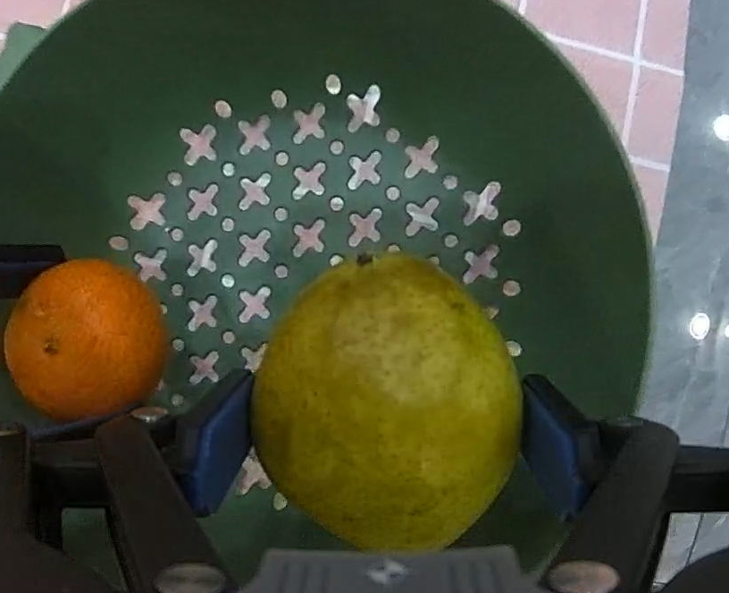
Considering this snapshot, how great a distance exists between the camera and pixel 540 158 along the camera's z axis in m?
0.184

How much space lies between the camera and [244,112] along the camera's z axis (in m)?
0.232

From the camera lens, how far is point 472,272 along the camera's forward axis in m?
0.232

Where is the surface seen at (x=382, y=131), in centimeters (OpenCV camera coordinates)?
(0.6, -5.8, 23.2)

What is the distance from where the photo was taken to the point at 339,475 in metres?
0.117

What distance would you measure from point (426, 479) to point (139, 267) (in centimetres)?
16.6

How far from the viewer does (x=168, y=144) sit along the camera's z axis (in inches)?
9.06

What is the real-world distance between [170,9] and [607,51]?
156mm

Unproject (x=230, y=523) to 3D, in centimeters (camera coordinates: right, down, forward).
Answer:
(-4.4, 7.6, 21.2)

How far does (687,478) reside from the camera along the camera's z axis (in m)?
0.086

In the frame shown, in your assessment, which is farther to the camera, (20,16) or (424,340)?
(20,16)

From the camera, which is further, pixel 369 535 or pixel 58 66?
pixel 58 66

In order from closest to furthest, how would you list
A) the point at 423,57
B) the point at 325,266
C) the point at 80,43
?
1. the point at 80,43
2. the point at 423,57
3. the point at 325,266

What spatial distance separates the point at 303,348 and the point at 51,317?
0.253ft

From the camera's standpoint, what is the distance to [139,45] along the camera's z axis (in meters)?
0.183

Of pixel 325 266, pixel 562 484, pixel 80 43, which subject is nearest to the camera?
pixel 562 484

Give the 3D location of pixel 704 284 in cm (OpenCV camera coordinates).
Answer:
(33.7, -0.6, 60.7)

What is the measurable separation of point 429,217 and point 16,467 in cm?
17.6

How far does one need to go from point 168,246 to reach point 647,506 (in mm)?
205

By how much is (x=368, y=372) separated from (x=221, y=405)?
28mm

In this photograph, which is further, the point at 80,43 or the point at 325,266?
the point at 325,266

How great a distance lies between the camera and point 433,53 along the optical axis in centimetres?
18.8

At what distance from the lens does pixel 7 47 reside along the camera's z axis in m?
0.163
